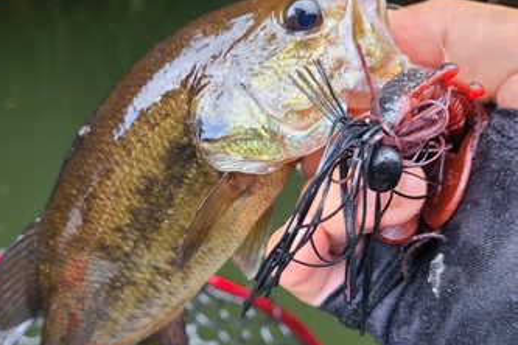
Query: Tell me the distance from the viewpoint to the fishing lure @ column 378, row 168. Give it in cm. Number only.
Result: 23
